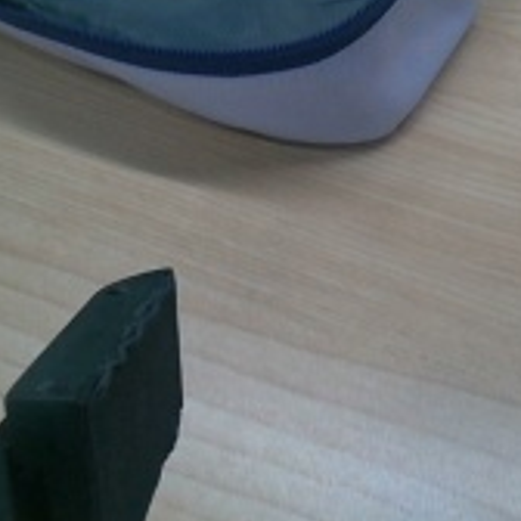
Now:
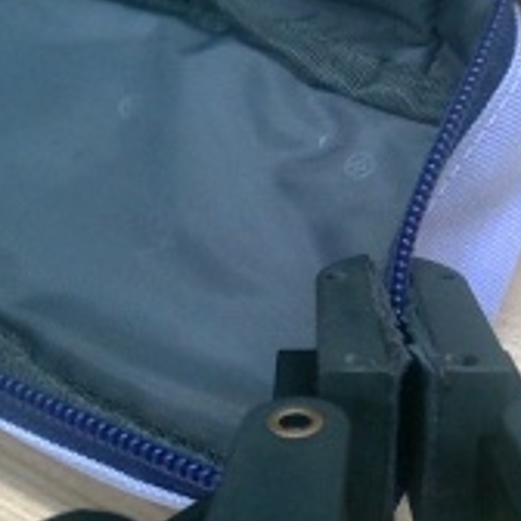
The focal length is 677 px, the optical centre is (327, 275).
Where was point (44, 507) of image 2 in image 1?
[190, 149]
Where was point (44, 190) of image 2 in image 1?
[194, 14]
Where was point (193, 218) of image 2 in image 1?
[280, 24]
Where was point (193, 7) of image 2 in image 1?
out of view
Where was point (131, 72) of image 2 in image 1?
out of view
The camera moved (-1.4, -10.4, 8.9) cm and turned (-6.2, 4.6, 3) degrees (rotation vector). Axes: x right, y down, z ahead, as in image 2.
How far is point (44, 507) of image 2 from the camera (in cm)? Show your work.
Same point in image 1: (190, 149)
Lens distortion: small
With the camera's turn undone = (190, 149) rotated by (6.2, -4.6, -3) degrees = (119, 77)
Disparity in y = 77 - 507 = -430 px
Pixels from centre = 77 - 275 = -198 px
Depth = (focal length × move down - pixels from centre × move ahead) / disparity = (677 × (-10.4) - (-198) × 8.9) / (-430) = (-7040.8 - (-1762.2)) / (-430) = -5278.6 / (-430) = 12.3 cm
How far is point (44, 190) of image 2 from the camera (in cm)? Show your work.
Same point in image 1: (194, 14)
Lens distortion: small
With the camera's turn undone = (194, 14) rotated by (6.2, -4.6, -3) degrees = (112, -71)
Disparity in y = -71 - 190 = -261 px
Pixels from centre = -71 - 275 = -346 px
Depth = (focal length × move down - pixels from centre × move ahead) / disparity = (677 × (-10.4) - (-346) × 8.9) / (-261) = (-7040.8 - (-3079.4)) / (-261) = -3961.4 / (-261) = 15.2 cm
